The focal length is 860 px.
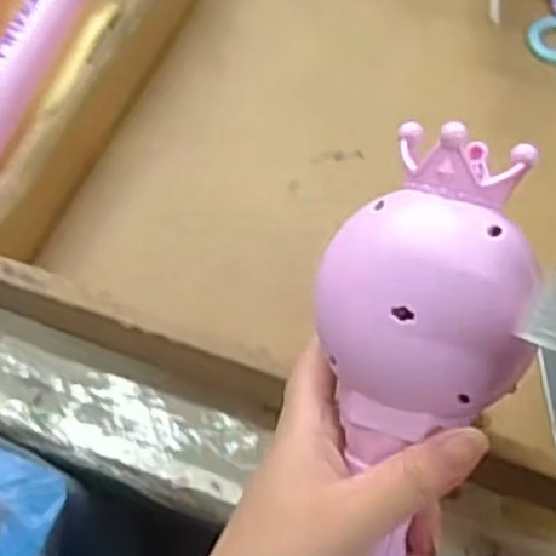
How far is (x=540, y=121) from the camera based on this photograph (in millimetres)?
546

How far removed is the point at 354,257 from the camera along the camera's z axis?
0.322 metres

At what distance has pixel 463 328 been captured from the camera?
30.1 centimetres

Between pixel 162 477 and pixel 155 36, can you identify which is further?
pixel 155 36

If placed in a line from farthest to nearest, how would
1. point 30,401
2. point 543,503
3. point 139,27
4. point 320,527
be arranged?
1. point 139,27
2. point 30,401
3. point 543,503
4. point 320,527

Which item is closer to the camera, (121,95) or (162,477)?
(162,477)

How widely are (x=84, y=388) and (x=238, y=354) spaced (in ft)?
0.344

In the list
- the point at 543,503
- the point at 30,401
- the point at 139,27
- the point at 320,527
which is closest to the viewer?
the point at 320,527

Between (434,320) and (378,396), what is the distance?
0.128ft

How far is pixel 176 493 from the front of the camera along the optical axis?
0.455m

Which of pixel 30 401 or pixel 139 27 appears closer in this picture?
pixel 30 401

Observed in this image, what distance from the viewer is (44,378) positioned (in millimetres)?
483

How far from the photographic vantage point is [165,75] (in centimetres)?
57.2

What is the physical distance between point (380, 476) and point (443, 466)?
0.023m

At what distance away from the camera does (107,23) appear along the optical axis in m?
0.541

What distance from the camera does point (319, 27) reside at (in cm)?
57.5

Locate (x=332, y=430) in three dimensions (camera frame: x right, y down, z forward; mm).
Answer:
(22, 60, 342)

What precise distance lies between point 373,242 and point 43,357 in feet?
0.804

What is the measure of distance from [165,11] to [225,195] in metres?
0.136

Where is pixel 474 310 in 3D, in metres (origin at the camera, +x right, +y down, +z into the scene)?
(0.069, 0.012, 0.301)

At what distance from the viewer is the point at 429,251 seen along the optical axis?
306 millimetres

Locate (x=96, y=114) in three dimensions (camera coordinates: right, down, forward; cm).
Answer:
(-11.1, -10.0, 53.1)

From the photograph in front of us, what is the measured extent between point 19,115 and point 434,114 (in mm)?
257
